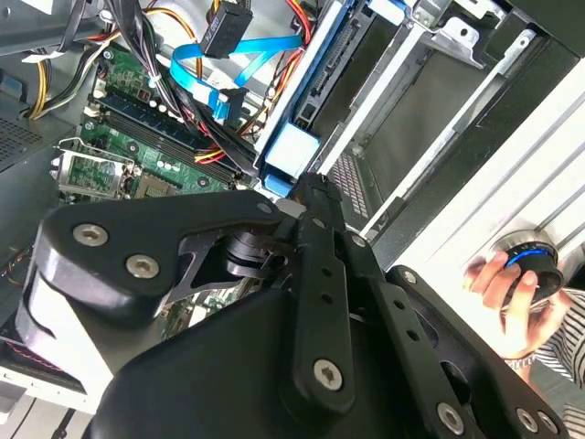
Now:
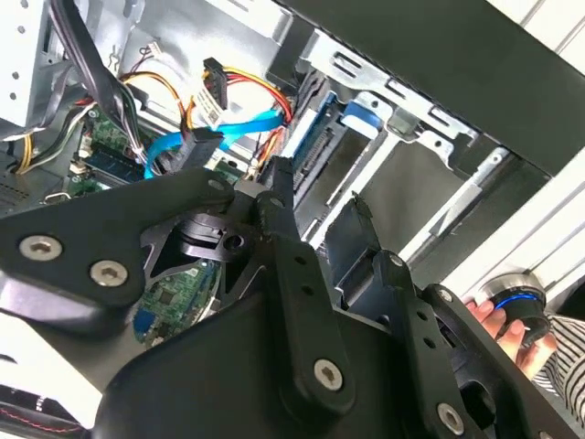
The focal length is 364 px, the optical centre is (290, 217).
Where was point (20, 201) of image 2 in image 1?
[33, 143]
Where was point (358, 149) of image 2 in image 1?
[382, 43]
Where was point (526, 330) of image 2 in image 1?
[537, 287]
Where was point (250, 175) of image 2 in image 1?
[266, 108]
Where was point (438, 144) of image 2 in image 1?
[463, 32]
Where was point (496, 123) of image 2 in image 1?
out of view
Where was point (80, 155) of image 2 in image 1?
[95, 95]
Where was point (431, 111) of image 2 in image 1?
out of view
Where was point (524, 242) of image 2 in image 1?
[535, 196]
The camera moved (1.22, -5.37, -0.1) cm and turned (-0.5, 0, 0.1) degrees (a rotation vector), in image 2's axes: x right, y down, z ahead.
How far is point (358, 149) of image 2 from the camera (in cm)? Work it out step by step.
In image 1: (382, 43)
Lens distortion: small
Corrected for the turn = (382, 43) rotated by (0.5, 0, -0.1) degrees = (382, 39)
Disparity in y = 39 − 149 = -110 px
Pixels from centre = 39 − 217 = -178 px
Depth = (focal length × move down − pixels from centre × move ahead) / disparity = (364 × (-5.37) − (-178) × (-0.1)) / (-110) = (-1954.68 − 17.8) / (-110) = -1972.48 / (-110) = 17.9 cm
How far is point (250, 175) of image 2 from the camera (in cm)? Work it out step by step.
In image 1: (266, 108)
Lens distortion: small
Corrected for the turn = (266, 108) rotated by (0.5, 0, -0.1) degrees = (266, 105)
Disparity in y = 105 − 175 = -70 px
Pixels from centre = 105 − 217 = -112 px
Depth = (focal length × move down − pixels from centre × move ahead) / disparity = (364 × (-5.37) − (-112) × (-0.1)) / (-70) = (-1954.68 − 11.2) / (-70) = -1965.88 / (-70) = 28.1 cm
